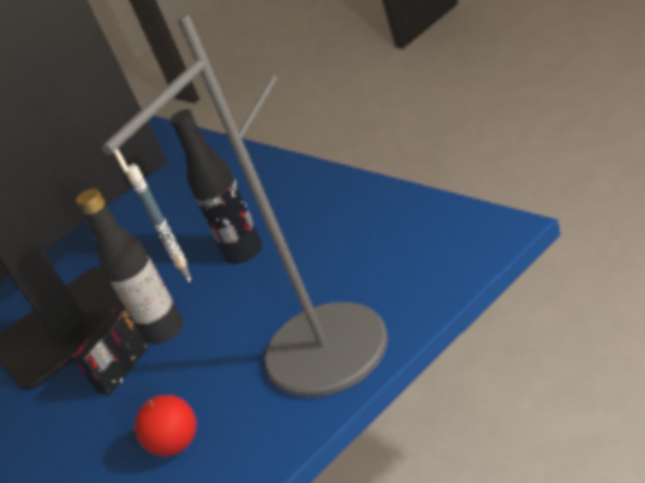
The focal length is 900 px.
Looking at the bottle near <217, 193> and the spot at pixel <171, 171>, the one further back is the spot at pixel <171, 171>.
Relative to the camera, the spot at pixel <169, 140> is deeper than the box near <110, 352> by 53 cm.
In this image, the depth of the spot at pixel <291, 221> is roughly 133 cm.
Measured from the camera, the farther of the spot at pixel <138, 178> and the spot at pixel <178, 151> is the spot at pixel <178, 151>.
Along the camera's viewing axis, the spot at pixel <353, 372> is 103 cm out.
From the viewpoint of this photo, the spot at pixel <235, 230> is 126 cm away.
